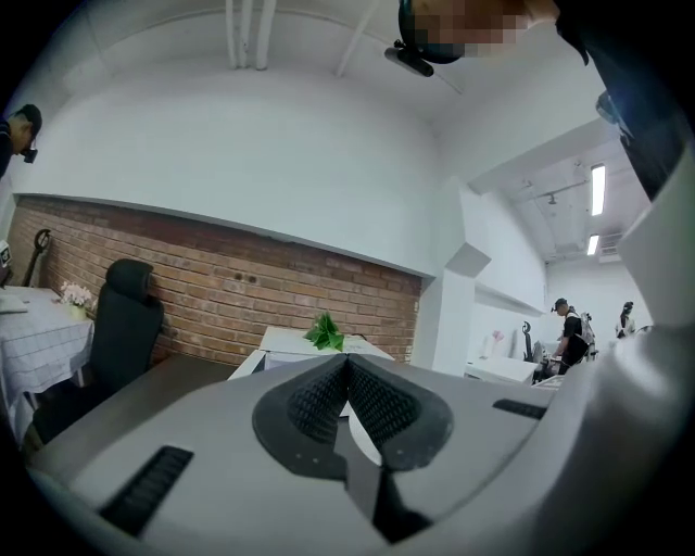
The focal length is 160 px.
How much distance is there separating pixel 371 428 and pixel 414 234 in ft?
3.41

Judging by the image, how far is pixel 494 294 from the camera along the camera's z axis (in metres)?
1.48

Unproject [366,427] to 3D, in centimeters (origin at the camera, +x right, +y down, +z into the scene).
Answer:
(1.2, 9.3, 7.9)

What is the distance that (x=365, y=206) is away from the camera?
0.85 meters

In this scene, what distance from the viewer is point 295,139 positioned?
2.406ft

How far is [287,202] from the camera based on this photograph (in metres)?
0.70

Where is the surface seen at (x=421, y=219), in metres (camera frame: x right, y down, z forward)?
(0.499, -0.379, 1.009)

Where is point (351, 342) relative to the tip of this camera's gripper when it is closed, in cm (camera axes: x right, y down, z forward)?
(0.8, 21.4, 52.3)

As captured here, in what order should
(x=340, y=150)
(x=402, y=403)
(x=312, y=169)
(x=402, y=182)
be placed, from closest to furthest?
(x=402, y=403), (x=312, y=169), (x=340, y=150), (x=402, y=182)

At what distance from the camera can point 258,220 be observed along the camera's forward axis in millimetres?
644

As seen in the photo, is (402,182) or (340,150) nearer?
(340,150)

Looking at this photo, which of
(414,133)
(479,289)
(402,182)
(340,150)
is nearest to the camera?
(340,150)

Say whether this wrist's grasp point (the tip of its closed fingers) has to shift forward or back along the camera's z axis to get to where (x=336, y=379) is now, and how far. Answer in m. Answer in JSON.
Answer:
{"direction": "back", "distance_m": 0.019}

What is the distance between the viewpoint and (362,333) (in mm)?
924

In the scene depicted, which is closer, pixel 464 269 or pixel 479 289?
pixel 464 269

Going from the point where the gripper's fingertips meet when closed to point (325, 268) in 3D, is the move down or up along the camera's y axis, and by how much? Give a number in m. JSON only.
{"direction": "up", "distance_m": 0.095}

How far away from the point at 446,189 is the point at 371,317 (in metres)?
1.06

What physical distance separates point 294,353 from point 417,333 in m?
0.91

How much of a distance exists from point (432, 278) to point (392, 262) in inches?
14.92

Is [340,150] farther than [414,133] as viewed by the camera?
No

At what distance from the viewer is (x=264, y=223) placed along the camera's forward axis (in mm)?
652

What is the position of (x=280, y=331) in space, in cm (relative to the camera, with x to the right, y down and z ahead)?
(-26.6, 22.2, 60.9)

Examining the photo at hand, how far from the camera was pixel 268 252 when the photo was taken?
77.5cm

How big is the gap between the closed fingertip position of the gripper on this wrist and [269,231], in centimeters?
71.6

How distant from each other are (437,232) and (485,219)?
1.539 feet

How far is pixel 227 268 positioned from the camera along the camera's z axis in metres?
0.69

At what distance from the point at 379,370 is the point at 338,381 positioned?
30mm
